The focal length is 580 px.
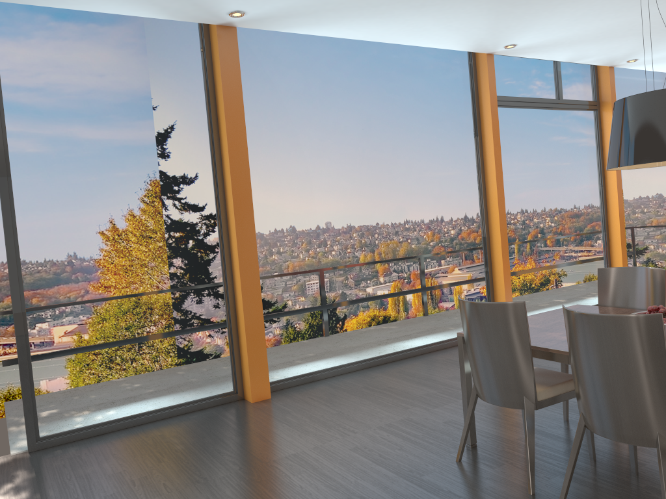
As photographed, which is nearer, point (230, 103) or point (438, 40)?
point (230, 103)

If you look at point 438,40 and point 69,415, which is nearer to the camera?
point 69,415

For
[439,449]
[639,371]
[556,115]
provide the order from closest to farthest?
1. [639,371]
2. [439,449]
3. [556,115]

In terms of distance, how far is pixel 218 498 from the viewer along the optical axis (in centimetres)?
316

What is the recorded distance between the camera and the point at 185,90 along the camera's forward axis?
478cm

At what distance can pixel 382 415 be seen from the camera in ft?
14.0

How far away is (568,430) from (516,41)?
4027 mm

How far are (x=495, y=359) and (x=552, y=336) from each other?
0.41 metres

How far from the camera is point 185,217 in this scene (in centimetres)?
476

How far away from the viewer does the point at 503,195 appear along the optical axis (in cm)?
642

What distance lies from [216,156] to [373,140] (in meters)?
1.67

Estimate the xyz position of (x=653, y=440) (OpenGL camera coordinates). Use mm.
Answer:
(1350, -829, -2431)

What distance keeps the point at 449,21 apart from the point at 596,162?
3578mm

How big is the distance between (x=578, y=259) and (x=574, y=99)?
2.06 meters

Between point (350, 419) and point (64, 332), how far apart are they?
221cm

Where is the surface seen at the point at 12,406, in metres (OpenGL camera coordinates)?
(-3.00, -1.52, -5.39)

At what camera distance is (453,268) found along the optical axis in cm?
629

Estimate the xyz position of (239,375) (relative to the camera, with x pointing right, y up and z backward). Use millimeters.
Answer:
(-807, -1130, -4954)

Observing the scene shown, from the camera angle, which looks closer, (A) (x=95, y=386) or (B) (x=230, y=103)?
(A) (x=95, y=386)

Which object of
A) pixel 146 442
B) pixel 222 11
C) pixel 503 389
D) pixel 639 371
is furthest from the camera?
pixel 222 11

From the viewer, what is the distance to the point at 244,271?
482 centimetres

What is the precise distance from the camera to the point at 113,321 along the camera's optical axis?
4463 mm

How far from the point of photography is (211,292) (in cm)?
487
